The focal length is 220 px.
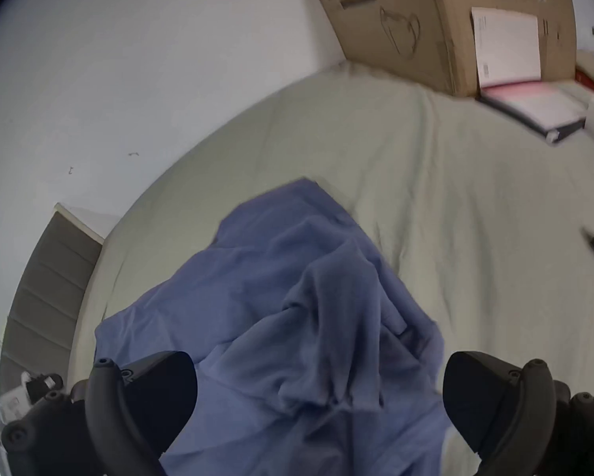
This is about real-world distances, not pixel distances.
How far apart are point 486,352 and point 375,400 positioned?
0.092m

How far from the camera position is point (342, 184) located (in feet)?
0.886

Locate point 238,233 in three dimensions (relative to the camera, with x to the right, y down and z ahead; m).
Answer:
(-0.077, -0.007, 0.288)

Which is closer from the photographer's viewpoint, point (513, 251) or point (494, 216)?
point (513, 251)

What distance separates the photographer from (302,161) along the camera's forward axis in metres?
0.343

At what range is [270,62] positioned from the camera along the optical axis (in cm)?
66.1

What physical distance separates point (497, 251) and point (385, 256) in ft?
0.346

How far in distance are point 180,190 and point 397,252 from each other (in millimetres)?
581

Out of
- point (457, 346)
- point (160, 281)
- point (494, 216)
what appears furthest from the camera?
point (160, 281)

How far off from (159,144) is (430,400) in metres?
1.079

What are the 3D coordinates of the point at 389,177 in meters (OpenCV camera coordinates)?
(0.107, -0.072, 0.242)

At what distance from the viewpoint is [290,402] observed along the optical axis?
0.130 meters

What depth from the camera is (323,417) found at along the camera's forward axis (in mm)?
118

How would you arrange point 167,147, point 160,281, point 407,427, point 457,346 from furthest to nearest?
1. point 167,147
2. point 160,281
3. point 457,346
4. point 407,427

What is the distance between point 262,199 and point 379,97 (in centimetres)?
31.4

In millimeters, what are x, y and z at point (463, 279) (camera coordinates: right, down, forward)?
(136, 33, 148)

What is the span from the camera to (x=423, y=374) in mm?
116

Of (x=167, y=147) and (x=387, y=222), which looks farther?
(x=167, y=147)

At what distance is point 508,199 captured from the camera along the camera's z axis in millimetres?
156

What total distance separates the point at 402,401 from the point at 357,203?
7.77 inches

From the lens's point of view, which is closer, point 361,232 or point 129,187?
point 361,232

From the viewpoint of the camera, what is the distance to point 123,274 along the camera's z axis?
491 millimetres

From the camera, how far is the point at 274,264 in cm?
23.4
